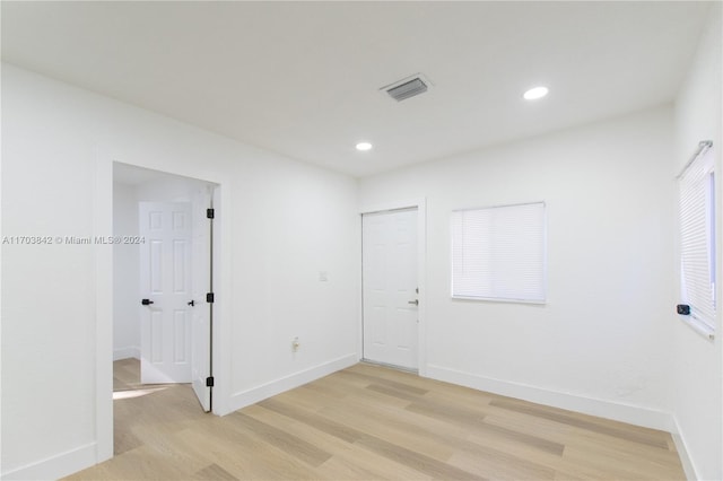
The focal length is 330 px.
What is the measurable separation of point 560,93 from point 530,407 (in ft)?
9.18

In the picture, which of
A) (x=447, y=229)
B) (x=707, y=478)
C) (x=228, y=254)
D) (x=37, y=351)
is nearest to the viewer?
(x=707, y=478)

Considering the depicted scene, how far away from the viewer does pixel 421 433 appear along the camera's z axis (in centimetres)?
277

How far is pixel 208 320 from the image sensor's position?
322cm

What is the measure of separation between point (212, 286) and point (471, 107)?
284 centimetres

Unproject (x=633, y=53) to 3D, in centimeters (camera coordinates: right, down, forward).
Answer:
(164, -113, 201)

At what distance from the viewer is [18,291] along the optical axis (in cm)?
208

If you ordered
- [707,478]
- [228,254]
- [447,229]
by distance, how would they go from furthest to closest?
[447,229], [228,254], [707,478]

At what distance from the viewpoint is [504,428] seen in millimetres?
2816

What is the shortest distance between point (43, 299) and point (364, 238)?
3476 millimetres

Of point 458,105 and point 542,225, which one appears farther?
point 542,225

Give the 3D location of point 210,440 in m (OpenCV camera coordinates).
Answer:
(-1.20, 1.60, 2.66)

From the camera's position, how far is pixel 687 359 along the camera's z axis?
7.23 feet

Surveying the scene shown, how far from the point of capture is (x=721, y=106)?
1.53 m

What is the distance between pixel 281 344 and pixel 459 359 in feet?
6.66

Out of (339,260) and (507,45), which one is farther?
(339,260)

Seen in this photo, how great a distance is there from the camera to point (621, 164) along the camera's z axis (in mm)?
2928

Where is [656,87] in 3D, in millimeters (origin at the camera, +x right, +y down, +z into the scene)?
(2161, -1120, 2441)

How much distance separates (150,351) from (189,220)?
1.66 metres

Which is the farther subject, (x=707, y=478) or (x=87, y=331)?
(x=87, y=331)

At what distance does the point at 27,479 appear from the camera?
207cm

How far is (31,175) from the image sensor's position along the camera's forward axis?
214 cm

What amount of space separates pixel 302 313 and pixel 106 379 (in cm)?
198
